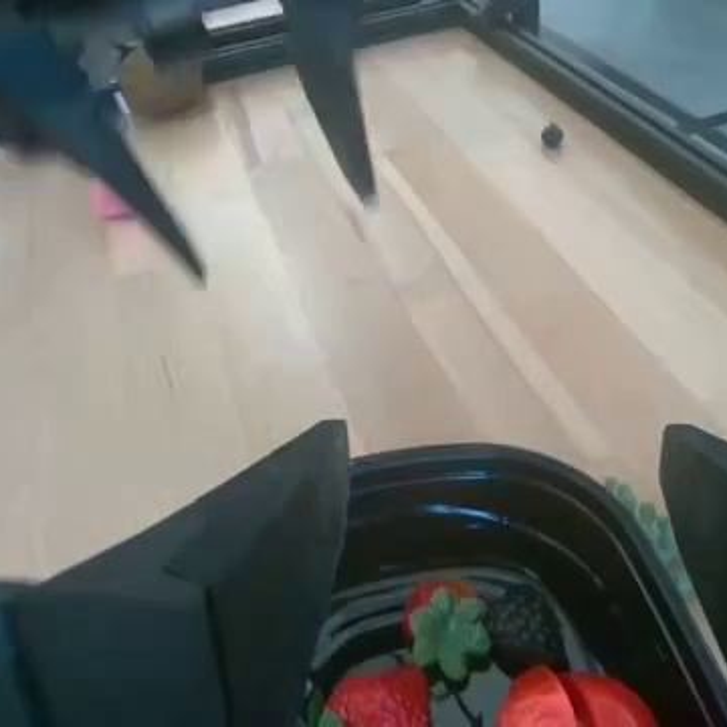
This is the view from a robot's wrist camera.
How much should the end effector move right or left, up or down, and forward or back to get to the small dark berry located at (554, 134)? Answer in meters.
right by 0.065; up by 0.042; forward by 0.379

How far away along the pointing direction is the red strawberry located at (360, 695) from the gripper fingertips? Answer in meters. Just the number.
0.050

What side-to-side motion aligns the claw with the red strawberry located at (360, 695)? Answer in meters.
left by 0.035

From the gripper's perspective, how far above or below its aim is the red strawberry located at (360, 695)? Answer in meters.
down by 0.105

